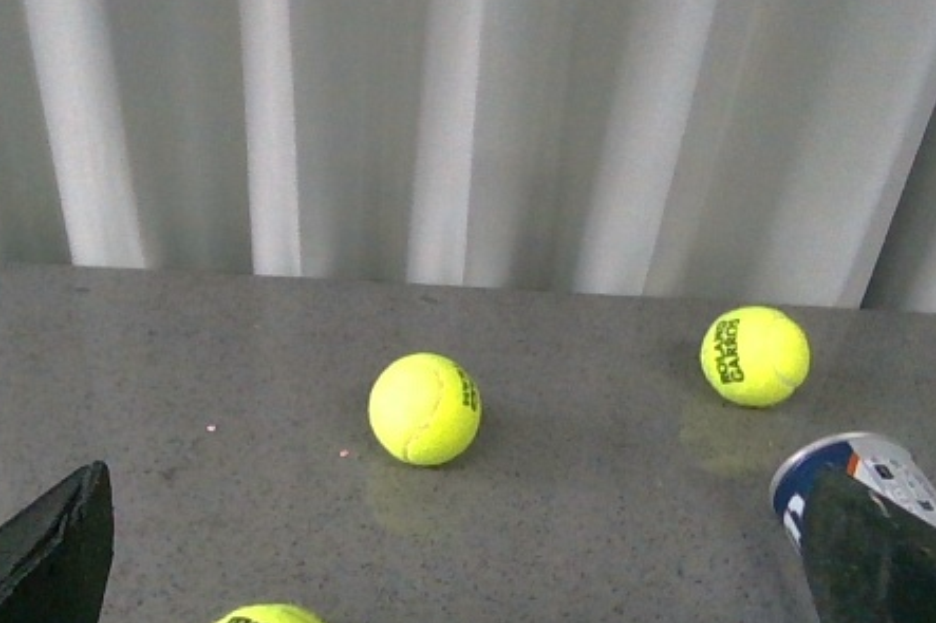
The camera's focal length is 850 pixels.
Query: my fingertips and the can, less than 20 inches apart? Return a boolean.
Result: true
